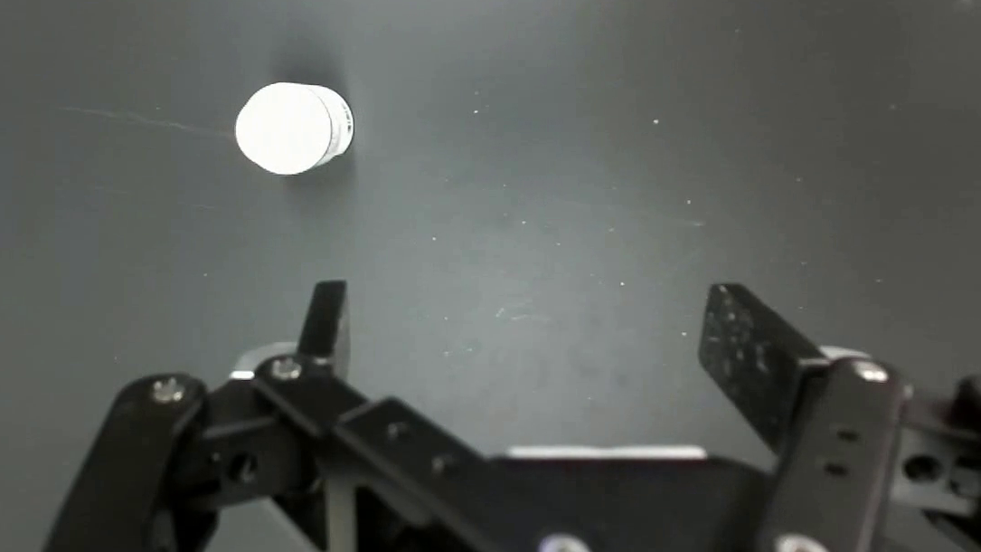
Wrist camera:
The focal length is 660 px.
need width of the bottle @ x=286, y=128 5.8 cm
